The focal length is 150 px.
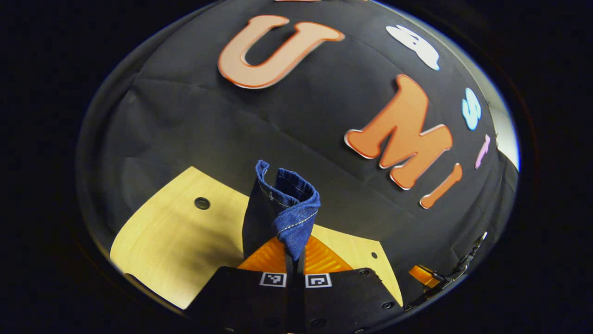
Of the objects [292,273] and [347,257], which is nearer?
[292,273]

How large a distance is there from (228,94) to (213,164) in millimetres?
310

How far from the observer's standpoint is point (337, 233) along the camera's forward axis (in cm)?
68.9

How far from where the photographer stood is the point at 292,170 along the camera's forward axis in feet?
1.607

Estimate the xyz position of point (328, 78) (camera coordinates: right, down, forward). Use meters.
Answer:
(0.082, -0.258, 0.301)

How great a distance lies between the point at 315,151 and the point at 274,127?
14.4 cm

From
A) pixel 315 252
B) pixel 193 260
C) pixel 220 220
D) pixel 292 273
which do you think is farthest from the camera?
pixel 220 220

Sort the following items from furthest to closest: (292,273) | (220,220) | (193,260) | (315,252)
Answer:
(220,220) → (193,260) → (315,252) → (292,273)

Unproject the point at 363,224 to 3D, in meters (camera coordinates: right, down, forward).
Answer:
(0.341, 0.311, 0.639)

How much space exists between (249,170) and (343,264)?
490 millimetres

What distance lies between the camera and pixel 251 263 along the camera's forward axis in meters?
0.080

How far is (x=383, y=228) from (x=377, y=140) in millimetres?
599

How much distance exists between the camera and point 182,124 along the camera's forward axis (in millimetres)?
411

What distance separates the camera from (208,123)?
1.363 feet

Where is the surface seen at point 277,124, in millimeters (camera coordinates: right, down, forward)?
(-52, -145, 397)

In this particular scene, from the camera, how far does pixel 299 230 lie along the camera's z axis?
10.3cm

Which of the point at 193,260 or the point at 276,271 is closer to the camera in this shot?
the point at 276,271

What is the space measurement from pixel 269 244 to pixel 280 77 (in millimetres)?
387

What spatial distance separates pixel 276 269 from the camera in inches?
2.93

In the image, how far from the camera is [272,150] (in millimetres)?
453

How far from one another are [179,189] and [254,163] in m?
0.316

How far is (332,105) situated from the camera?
0.345m
